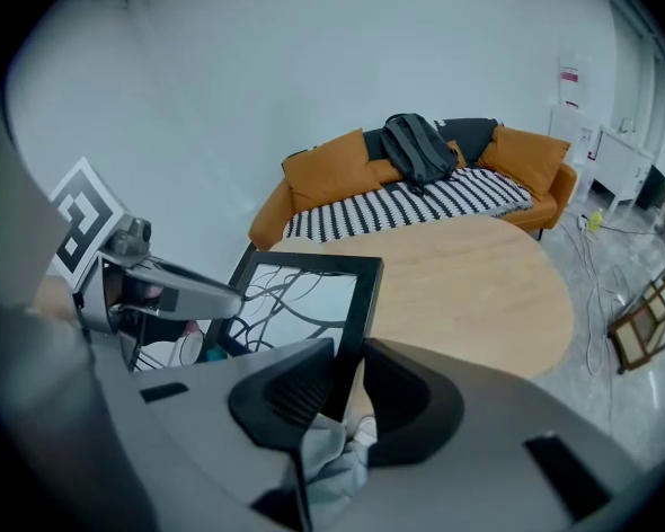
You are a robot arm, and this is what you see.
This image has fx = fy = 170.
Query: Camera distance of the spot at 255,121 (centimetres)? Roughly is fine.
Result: Roughly 84 centimetres.
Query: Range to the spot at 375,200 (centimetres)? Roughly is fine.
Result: Roughly 79 centimetres.
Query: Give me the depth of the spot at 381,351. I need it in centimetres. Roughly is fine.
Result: Roughly 9 centimetres.
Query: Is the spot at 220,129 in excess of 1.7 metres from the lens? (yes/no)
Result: No.
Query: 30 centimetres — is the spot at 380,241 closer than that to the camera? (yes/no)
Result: No.
